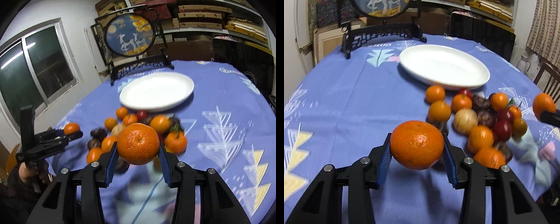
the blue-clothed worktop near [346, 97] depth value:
227 mm
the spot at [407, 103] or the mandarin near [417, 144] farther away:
the spot at [407, 103]
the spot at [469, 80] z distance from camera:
319 mm
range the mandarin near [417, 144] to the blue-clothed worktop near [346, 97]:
212 mm
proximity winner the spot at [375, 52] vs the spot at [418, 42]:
the spot at [375, 52]
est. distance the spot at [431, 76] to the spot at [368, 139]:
214 mm
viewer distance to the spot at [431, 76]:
309 mm
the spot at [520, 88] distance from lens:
349 mm
